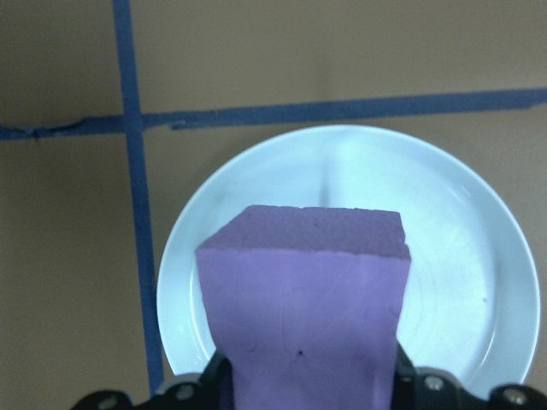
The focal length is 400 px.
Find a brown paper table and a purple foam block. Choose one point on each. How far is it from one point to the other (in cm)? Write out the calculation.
Brown paper table: pixel (68, 256), depth: about 23.4 cm
Purple foam block: pixel (308, 299), depth: about 11.5 cm
Offset across the image: about 13.3 cm
Depth offset = 23.4 - 11.5 = 11.9 cm
Total distance = sqrt(offset across the image^2 + depth offset^2) = sqrt(13.3^2 + 11.9^2) = 17.8 cm
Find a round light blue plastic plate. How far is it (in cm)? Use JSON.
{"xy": [462, 256], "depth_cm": 19.9}
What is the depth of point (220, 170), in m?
0.202
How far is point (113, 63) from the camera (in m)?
0.217
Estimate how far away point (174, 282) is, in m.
0.213
